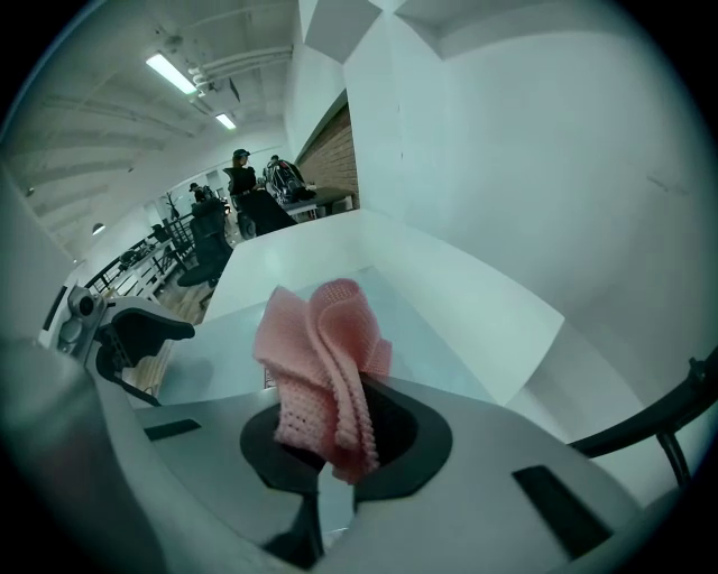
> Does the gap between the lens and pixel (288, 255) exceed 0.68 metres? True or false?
false
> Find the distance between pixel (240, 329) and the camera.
Depth: 18.5 centimetres.
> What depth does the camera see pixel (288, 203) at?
Around 136.7 centimetres.
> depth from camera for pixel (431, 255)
The depth is 36.8 centimetres.
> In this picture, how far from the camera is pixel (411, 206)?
Around 49.4 centimetres.
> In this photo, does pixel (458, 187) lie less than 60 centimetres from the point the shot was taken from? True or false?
true
